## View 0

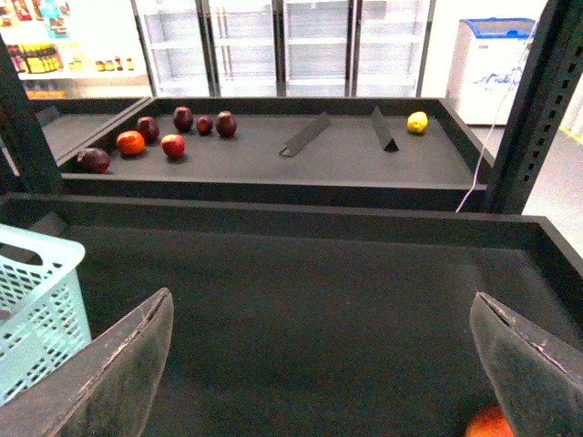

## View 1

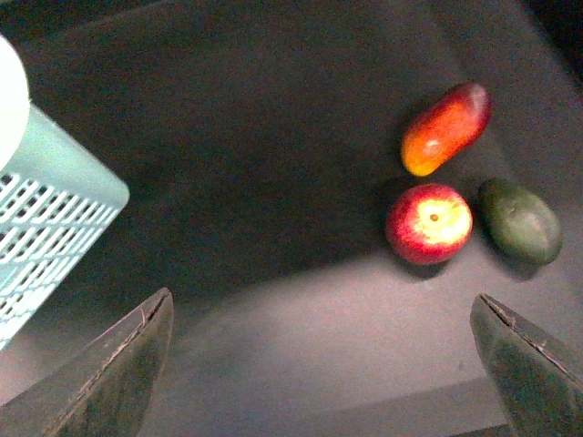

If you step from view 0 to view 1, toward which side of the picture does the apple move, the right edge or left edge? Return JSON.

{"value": "right edge"}

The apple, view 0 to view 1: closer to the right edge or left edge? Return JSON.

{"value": "right edge"}

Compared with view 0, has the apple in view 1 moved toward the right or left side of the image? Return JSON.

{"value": "right"}

